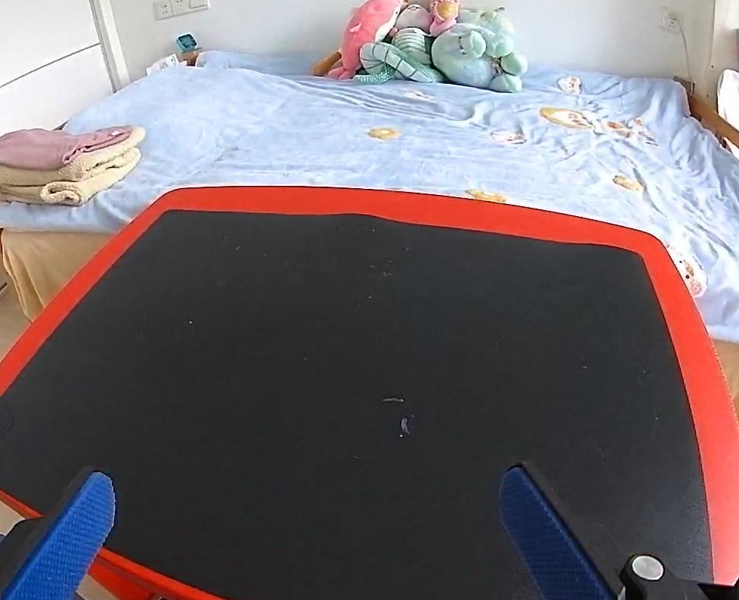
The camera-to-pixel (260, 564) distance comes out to 251 mm.
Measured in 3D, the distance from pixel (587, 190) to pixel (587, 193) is 14 mm.
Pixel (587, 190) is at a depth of 770 mm.
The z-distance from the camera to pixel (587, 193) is 761 mm.
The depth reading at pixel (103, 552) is 247 mm.
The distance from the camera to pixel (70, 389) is 363 mm.
